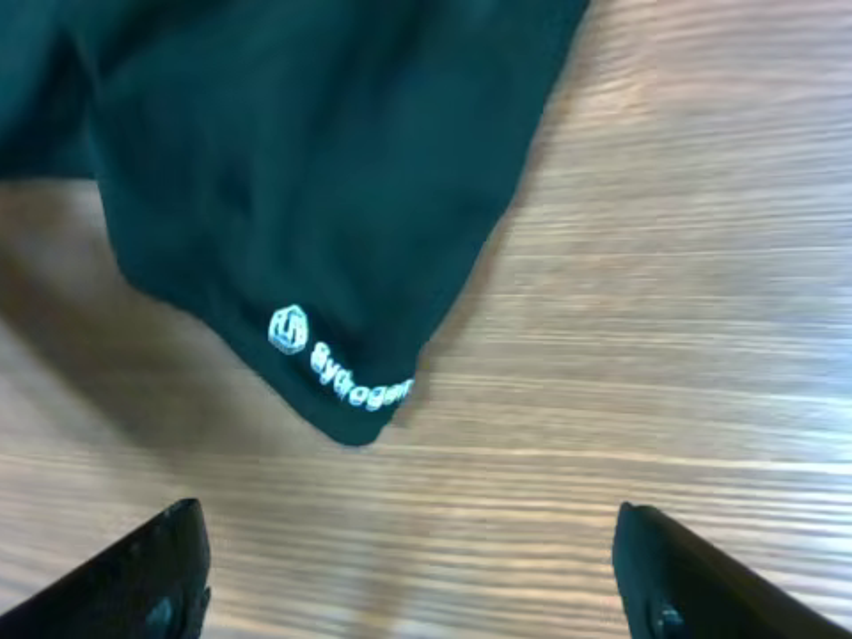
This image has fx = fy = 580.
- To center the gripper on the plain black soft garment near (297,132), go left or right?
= left
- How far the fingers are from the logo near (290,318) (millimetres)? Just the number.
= 153
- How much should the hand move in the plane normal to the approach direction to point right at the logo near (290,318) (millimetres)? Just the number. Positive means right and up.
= -55, -26
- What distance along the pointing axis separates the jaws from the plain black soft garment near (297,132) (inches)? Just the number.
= 5.9
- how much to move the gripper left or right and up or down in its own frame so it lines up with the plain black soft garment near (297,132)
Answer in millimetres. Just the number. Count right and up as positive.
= -48, 45
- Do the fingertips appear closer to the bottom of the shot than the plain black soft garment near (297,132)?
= yes
